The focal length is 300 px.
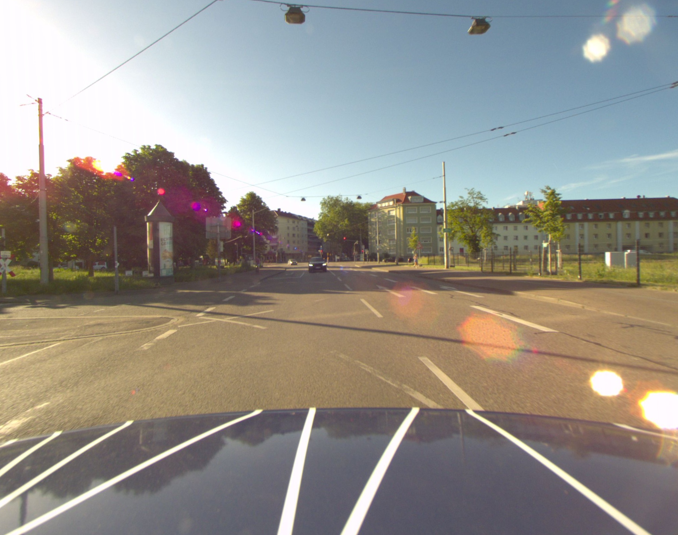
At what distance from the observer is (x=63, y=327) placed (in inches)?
298

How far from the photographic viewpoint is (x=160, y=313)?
9.27 m

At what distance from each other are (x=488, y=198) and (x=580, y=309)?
6578cm

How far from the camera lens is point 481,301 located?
11146mm

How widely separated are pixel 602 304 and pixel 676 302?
2.04 meters

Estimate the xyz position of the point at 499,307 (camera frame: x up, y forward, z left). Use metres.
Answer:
(-1.23, 10.02, -4.90)

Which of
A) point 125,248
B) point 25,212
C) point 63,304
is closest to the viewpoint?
point 63,304

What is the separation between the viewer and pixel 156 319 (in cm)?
839

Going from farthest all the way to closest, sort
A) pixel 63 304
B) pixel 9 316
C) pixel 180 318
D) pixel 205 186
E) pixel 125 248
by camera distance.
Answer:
pixel 205 186
pixel 125 248
pixel 63 304
pixel 9 316
pixel 180 318

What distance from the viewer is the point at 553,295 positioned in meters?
11.8

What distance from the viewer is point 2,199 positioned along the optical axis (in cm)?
2189

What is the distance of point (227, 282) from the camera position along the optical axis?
21856 millimetres

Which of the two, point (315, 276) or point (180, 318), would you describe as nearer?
point (180, 318)

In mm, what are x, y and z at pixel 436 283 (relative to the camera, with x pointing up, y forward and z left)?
(-926, 19046, -5763)

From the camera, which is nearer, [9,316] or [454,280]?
[9,316]

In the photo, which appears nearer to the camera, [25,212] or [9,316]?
[9,316]

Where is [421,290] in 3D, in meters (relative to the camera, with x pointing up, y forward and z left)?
(-1.05, 14.69, -3.74)

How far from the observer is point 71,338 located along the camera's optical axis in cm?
630

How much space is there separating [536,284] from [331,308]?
11389 millimetres

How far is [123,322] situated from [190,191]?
24.4 meters

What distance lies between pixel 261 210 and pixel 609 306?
56.3 meters

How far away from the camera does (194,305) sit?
35.3ft

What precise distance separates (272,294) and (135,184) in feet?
67.4
